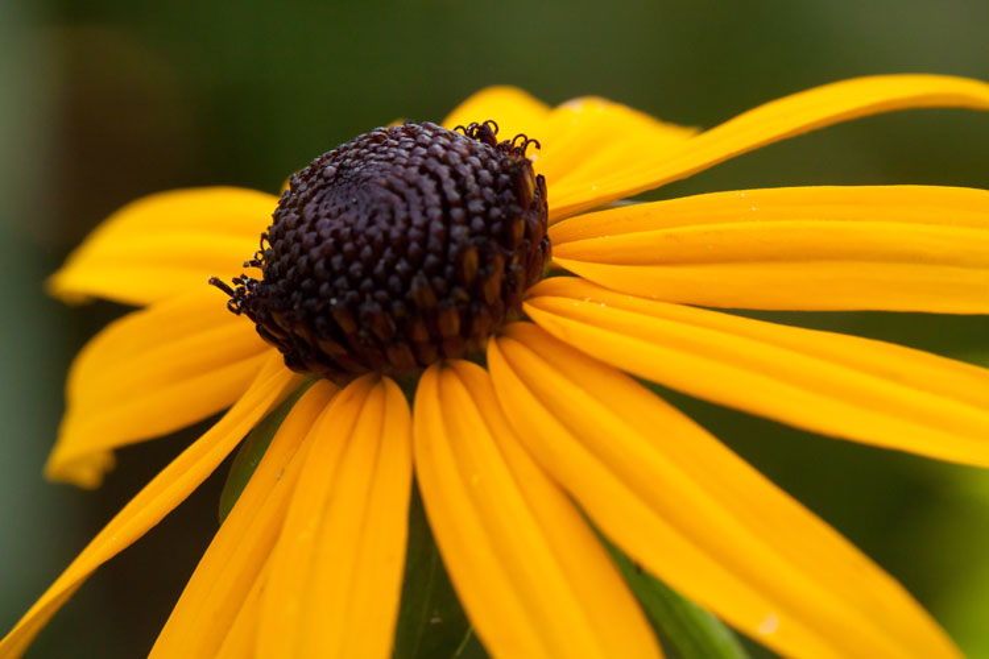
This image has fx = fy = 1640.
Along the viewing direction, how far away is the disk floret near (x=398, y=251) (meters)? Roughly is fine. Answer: 0.07 m
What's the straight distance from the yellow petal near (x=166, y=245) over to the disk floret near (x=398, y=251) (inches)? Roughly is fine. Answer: 1 in
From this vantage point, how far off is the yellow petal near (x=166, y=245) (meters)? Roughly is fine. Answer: 0.10 m
